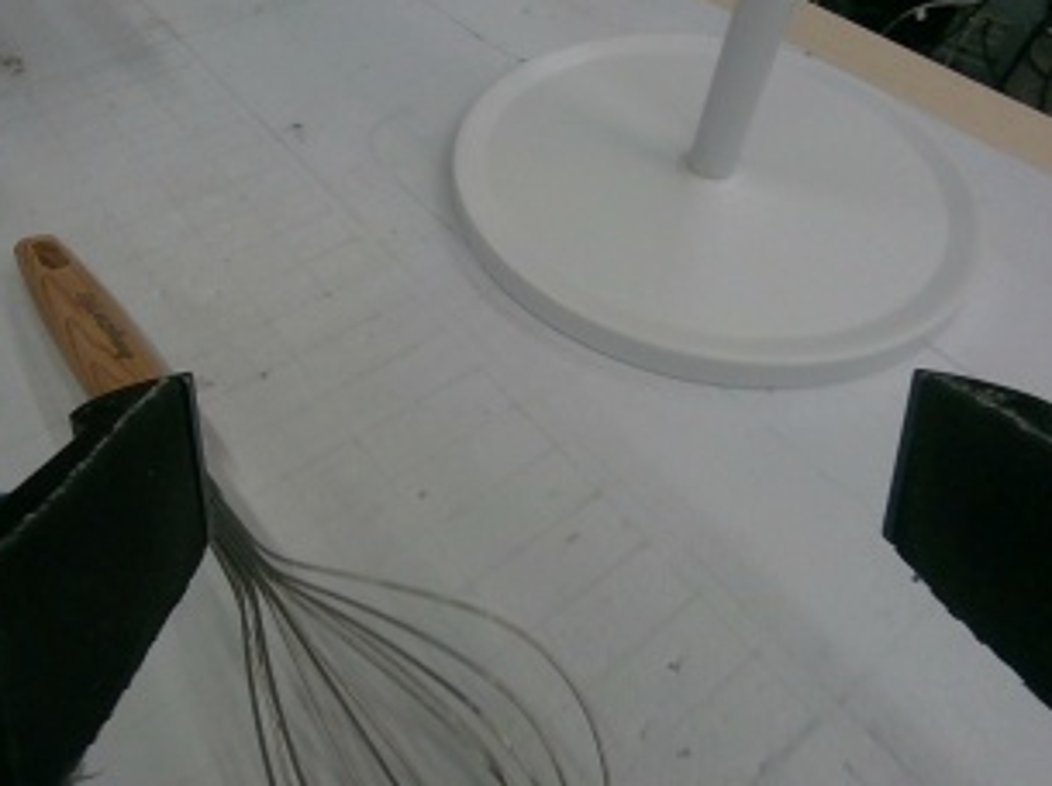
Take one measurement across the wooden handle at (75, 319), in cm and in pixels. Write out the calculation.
Actual size ≈ 2.1 cm
Opposite edges: (52, 335), (109, 296)
Apparent size = √((109 − 52)² + (335 − 296)²) = 69 px
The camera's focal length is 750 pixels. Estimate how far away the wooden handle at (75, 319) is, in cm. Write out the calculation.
Distance from the camera = focal length × actual size ÷ apparent size = 750 × 2.1 ÷ 69 = 22.8 cm
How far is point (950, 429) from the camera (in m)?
0.082
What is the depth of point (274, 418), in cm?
23.1
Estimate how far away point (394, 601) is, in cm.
19.4
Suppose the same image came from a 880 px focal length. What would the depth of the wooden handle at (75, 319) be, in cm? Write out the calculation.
Distance from the camera = focal length × actual size ÷ apparent size = 880 × 2.1 ÷ 69 = 26.8 cm
